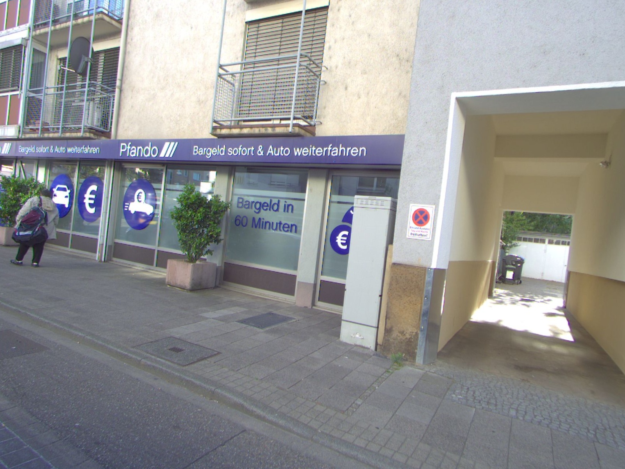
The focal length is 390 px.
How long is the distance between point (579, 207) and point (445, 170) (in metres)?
9.77

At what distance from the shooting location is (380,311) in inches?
190

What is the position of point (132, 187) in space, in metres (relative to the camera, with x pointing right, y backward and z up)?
(-4.40, -9.55, 1.11)

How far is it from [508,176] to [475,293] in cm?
670

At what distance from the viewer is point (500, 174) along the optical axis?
11.3m

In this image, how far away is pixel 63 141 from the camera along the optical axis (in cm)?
1003

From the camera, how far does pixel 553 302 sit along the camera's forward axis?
570 inches

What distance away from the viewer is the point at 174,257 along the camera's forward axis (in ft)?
28.6

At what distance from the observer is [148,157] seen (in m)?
8.48

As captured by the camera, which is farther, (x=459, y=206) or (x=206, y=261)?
(x=206, y=261)

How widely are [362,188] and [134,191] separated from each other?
18.3 feet

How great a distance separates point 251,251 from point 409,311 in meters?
4.26

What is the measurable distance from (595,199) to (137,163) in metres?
10.8

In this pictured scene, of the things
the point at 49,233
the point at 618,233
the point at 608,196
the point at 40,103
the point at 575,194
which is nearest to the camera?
the point at 618,233

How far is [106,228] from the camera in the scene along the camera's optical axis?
9.71 meters

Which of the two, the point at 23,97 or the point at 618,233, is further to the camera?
the point at 23,97

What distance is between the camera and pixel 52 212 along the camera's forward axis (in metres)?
8.19

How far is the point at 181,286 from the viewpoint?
725 cm

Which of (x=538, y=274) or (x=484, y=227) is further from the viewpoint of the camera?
(x=538, y=274)

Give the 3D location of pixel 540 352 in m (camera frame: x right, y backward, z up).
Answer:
(3.55, -5.92, -1.77)

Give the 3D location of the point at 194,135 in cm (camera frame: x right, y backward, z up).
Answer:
(-257, -852, 209)

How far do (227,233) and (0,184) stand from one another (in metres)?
7.39

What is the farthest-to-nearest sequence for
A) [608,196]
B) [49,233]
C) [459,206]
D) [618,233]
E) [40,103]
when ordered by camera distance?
1. [40,103]
2. [49,233]
3. [608,196]
4. [618,233]
5. [459,206]
